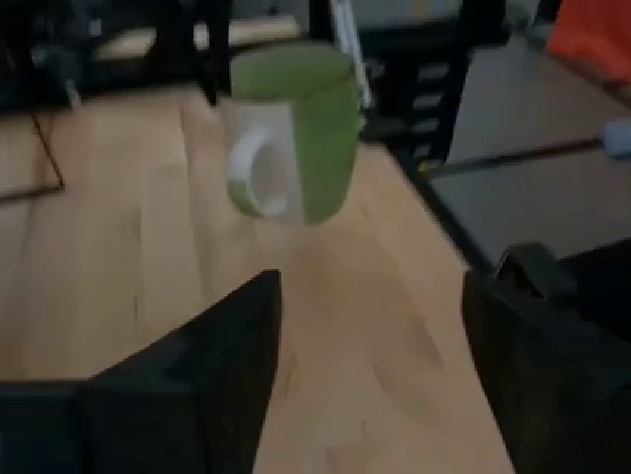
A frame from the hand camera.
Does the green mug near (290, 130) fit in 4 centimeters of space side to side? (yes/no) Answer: no
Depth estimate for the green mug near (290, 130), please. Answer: 27.1 centimeters from the camera.
